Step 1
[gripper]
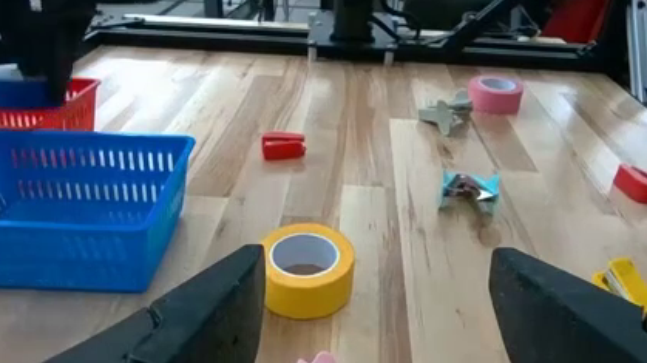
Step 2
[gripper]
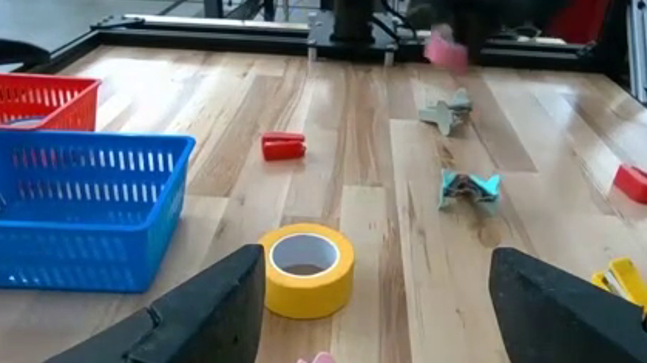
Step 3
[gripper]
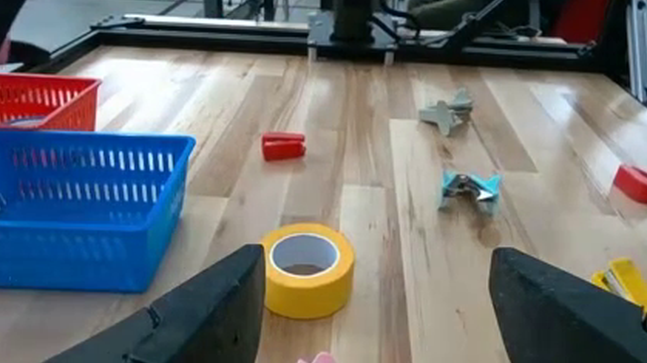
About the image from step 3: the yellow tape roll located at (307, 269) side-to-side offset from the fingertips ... Left by 2.8 cm.
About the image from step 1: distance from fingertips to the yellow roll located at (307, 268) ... 21.4 cm.
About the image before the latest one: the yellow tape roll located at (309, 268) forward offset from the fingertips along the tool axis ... 18.9 cm.
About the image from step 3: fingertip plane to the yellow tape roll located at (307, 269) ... 18.6 cm.
